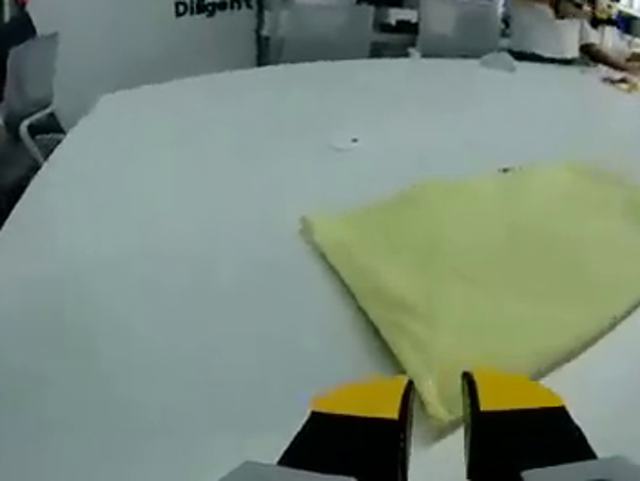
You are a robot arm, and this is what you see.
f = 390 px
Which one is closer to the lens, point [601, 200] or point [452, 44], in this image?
point [601, 200]
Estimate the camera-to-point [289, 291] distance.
27.0 cm
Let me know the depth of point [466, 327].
22.4 cm
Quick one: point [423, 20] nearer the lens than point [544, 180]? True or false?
false
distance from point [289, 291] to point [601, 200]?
33.0 cm
